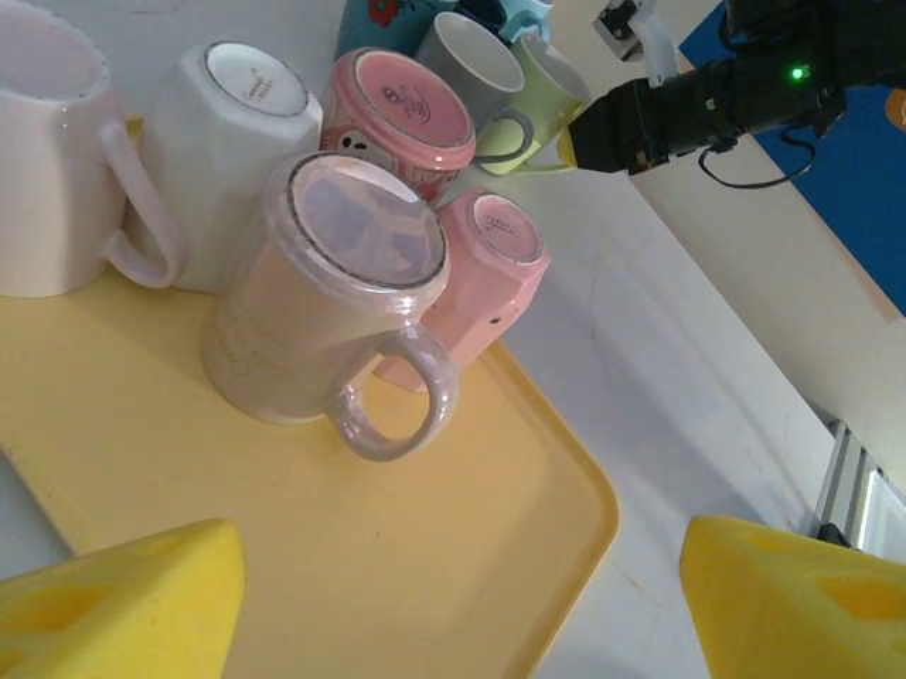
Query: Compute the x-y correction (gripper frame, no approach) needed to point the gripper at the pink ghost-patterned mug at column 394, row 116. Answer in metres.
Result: Move the gripper 0.034m left and 0.051m up.
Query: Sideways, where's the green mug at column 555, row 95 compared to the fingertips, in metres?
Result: Estimate: 0.078m right.
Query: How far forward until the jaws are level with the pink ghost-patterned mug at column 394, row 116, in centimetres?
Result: Close to 23.6cm.
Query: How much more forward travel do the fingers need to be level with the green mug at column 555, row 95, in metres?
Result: About 0.424m.
